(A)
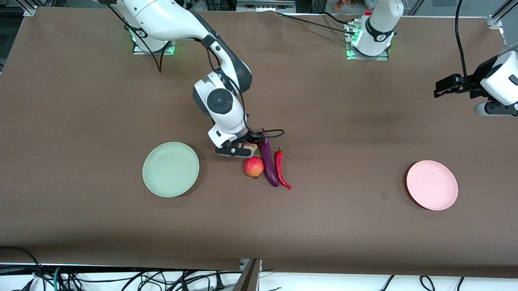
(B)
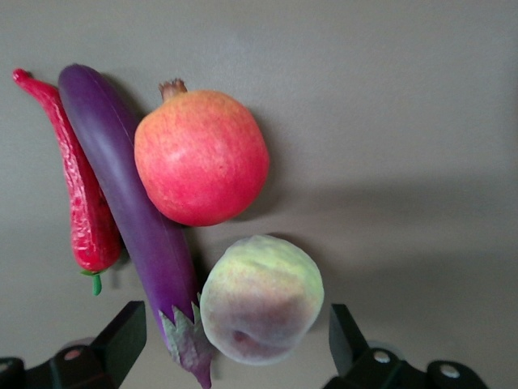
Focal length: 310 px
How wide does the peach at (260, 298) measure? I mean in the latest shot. About 2.5 inches.
